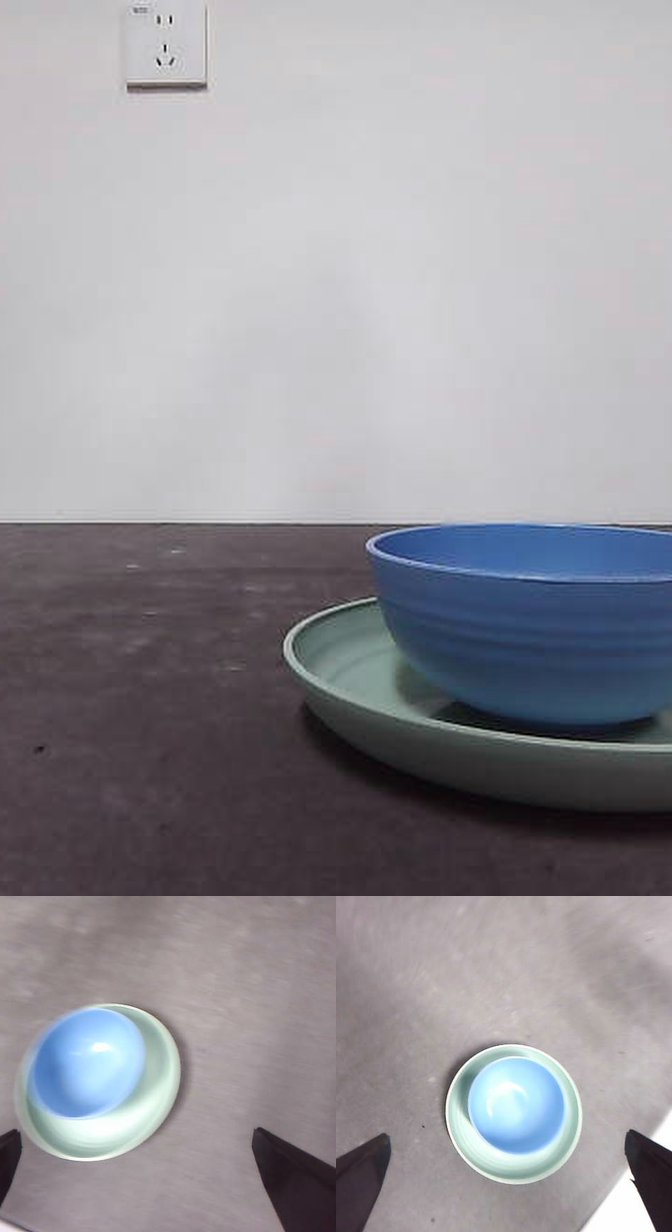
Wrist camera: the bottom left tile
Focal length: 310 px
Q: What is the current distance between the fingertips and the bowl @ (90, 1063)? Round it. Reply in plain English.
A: The distance from the fingertips to the bowl @ (90, 1063) is 0.30 meters.
